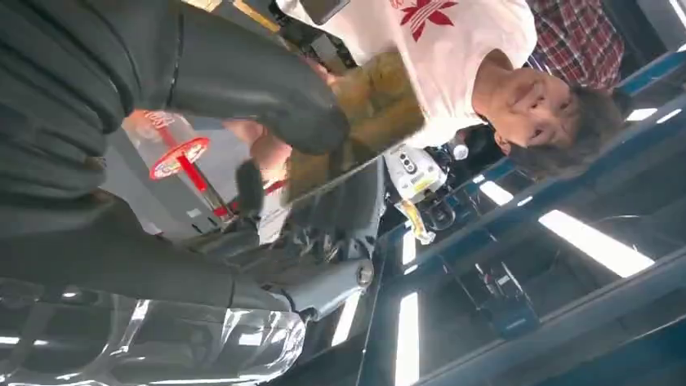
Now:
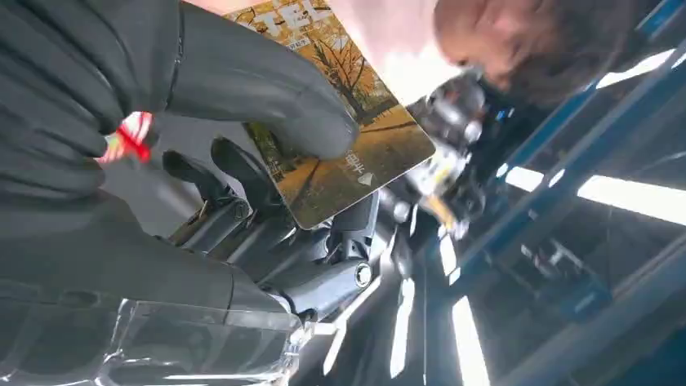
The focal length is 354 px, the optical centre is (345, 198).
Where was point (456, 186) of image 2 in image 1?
[433, 198]
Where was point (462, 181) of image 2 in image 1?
[439, 194]
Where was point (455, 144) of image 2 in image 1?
[441, 159]
